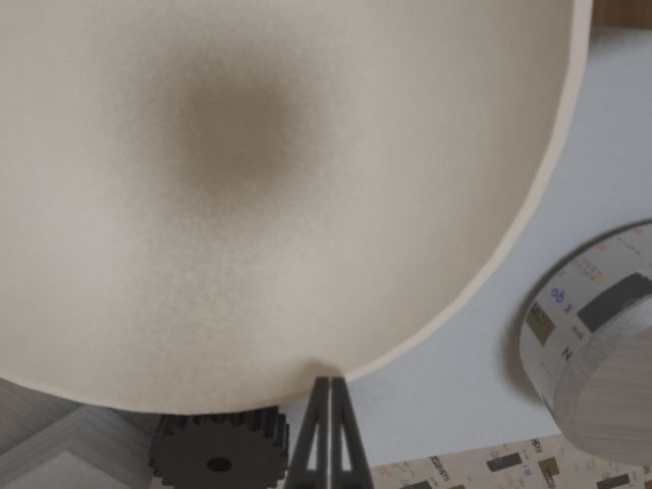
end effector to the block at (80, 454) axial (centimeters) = 1.7
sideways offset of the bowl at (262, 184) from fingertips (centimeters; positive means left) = 2.0
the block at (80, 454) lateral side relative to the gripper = left
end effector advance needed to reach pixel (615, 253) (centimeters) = 3.4
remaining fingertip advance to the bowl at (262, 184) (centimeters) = 3.4
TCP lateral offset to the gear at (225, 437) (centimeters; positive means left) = 4.0
